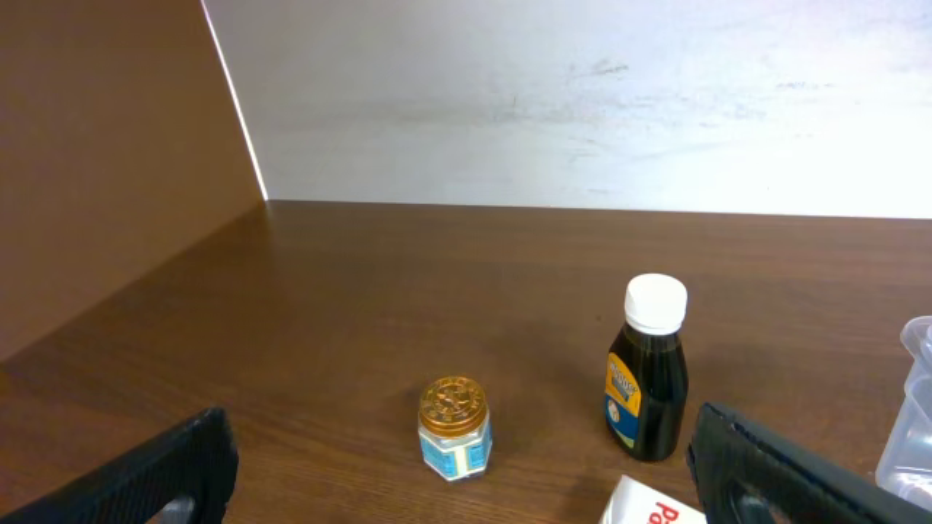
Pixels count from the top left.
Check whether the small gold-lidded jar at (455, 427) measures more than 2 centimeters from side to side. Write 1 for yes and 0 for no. 1
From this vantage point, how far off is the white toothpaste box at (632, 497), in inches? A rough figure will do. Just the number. 9
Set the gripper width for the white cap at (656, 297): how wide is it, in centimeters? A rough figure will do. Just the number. 3
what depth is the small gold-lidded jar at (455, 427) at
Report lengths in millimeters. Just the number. 260
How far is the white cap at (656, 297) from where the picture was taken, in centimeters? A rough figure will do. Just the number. 25
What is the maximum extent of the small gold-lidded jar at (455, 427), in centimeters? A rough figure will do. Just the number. 6
